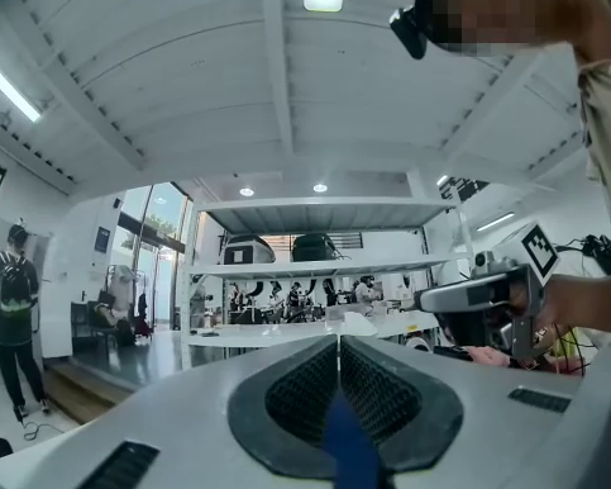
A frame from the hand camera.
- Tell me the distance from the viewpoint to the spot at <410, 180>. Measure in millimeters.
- 2046 mm
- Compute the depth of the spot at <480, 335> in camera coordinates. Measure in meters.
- 0.17 m
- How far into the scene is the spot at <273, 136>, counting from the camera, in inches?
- 78 in
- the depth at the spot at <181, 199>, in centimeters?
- 619 cm
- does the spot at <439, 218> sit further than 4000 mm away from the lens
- no
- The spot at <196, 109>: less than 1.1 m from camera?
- no
